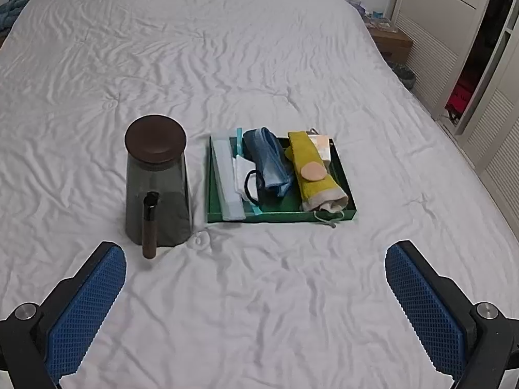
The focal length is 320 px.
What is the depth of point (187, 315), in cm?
43.3
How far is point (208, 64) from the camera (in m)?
1.029
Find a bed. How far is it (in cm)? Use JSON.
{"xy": [168, 68], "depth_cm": 99.0}
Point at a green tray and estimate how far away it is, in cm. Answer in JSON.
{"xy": [217, 213], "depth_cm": 57.4}
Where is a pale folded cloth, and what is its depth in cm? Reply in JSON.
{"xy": [227, 179], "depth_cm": 61.2}
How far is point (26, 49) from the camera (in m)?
1.044
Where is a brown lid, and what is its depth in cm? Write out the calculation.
Position in the image: (156, 140)
Edges: (124, 139), (186, 139)
Size in the image = 186 − 124 = 62 px
Physical size ≈ 8.6 cm
Distance from the camera = focal length × physical size / size in the image = 320 × 8.6 / 62 = 44.4 cm
